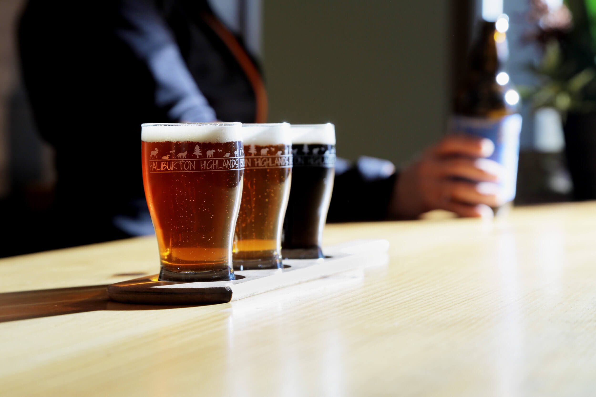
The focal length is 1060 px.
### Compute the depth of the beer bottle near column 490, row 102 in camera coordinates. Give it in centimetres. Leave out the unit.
115.9

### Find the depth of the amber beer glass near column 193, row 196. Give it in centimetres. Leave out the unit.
69.9

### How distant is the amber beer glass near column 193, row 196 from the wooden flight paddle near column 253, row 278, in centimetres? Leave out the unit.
7.0

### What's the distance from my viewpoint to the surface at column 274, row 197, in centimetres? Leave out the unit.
76.0

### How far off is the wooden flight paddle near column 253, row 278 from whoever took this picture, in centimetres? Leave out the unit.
71.9

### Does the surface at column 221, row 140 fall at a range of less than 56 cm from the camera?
No

